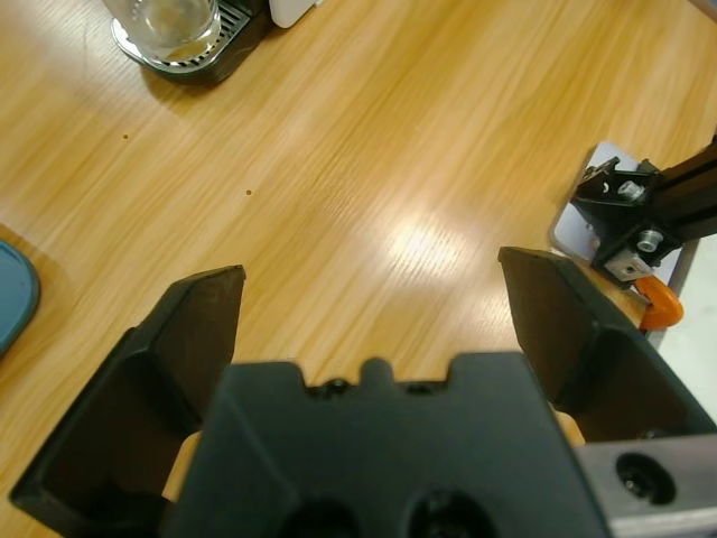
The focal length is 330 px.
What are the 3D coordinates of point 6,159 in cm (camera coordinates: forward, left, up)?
(23.0, 26.0, 9.5)

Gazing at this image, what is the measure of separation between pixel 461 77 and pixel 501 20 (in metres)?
0.079

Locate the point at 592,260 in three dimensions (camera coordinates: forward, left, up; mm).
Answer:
(272, -185, 25)

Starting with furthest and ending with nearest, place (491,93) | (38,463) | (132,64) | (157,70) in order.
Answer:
(491,93), (132,64), (157,70), (38,463)

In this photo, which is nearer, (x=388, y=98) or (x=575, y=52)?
(x=388, y=98)

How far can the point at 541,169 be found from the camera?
288 millimetres

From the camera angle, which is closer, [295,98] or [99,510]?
[99,510]

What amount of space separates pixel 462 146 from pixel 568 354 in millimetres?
245

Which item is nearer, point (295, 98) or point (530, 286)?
point (530, 286)

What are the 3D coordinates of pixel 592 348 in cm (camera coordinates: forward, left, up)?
(7.4, -5.0, -1.3)

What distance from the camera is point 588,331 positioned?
7.4cm

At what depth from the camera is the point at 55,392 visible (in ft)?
0.708

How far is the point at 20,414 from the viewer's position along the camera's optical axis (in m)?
0.211

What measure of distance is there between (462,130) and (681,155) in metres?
0.224

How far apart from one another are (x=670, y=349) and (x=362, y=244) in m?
0.278

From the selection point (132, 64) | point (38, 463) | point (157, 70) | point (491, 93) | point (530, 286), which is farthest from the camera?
point (491, 93)

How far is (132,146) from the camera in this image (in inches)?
9.62

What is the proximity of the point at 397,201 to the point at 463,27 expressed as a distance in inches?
7.12

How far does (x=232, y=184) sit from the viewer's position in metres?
0.251

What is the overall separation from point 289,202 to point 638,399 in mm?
238

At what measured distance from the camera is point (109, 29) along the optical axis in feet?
0.831

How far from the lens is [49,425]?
0.696 feet

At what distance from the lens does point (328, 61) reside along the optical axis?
276 mm
